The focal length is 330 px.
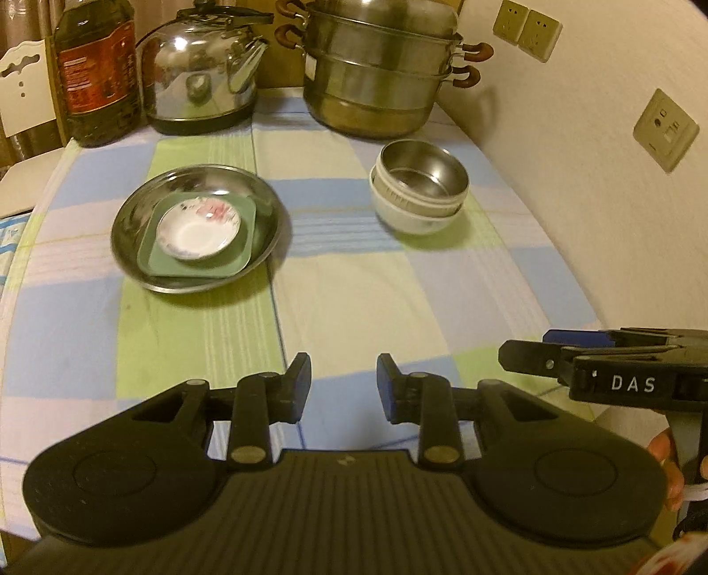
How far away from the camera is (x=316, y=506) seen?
0.046m

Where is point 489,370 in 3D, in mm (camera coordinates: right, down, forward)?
(160, 101, 333)

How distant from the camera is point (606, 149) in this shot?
0.353 metres

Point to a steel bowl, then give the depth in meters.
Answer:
(423,177), 0.423 meters

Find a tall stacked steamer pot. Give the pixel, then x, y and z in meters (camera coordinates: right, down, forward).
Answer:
(381, 71), at (0.056, -0.326, 0.440)

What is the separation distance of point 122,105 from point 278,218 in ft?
1.324

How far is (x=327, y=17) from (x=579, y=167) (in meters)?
0.469

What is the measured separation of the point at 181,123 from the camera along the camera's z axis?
0.474 meters

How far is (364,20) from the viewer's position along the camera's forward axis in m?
0.384

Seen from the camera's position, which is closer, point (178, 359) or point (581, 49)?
point (178, 359)

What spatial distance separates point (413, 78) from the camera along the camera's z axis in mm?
457

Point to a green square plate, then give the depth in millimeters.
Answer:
(193, 269), 345 millimeters

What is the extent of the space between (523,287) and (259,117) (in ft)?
1.771

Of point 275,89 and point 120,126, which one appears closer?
point 120,126

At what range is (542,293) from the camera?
0.416 m

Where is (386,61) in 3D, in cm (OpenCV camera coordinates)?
(6.4, -33.8, 42.8)

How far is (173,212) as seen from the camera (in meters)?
0.370

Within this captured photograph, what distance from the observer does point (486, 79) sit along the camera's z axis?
0.567 metres

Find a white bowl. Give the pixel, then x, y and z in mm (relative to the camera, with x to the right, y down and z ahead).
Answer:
(414, 217), at (78, -71, 363)

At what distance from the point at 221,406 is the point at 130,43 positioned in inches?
24.54

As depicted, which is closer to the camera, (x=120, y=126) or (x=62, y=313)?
(x=62, y=313)

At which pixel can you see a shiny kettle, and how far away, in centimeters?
(202, 73), 42.7 centimeters

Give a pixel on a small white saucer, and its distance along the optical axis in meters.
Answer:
(198, 230), 0.378 meters
